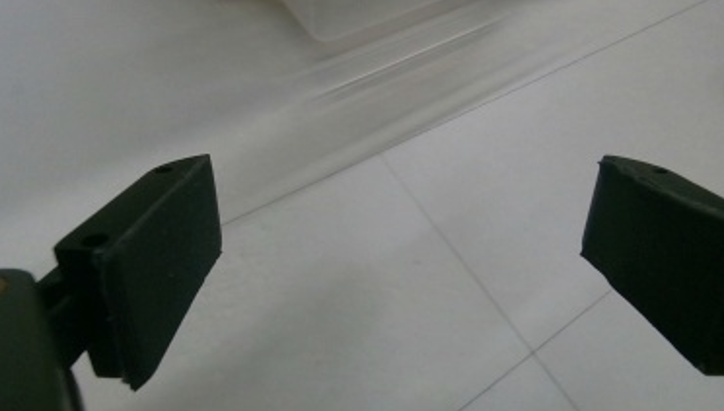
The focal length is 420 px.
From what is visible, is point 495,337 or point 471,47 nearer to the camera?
point 495,337

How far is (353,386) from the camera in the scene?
12.5 centimetres

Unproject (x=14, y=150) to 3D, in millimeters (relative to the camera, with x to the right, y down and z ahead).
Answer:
(-128, -20, 159)

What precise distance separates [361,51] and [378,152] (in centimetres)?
6.1

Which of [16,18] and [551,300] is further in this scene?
[16,18]

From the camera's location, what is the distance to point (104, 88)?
17.8cm

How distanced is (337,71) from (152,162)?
88mm

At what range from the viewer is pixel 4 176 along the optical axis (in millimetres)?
153

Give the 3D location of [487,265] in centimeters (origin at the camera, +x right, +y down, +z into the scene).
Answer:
(4.5, 2.2, 14.9)

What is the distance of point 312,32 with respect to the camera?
0.201 m

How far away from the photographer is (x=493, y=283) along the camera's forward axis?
14.5cm

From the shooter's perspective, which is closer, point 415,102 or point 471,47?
point 415,102

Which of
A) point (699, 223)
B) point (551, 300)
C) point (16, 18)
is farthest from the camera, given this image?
point (16, 18)

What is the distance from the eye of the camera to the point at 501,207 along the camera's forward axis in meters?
0.162

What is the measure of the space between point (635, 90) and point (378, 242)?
0.157 m

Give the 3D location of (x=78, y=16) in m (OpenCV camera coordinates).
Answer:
(-0.130, -0.087, 0.199)

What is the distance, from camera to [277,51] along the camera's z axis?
0.649 ft

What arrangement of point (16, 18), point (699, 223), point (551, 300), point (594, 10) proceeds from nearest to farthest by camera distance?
point (699, 223), point (551, 300), point (16, 18), point (594, 10)

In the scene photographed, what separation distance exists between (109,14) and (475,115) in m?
0.176

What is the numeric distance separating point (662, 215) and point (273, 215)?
11.6cm

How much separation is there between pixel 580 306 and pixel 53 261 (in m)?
0.175

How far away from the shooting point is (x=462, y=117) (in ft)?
0.605

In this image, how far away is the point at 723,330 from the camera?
0.209 ft
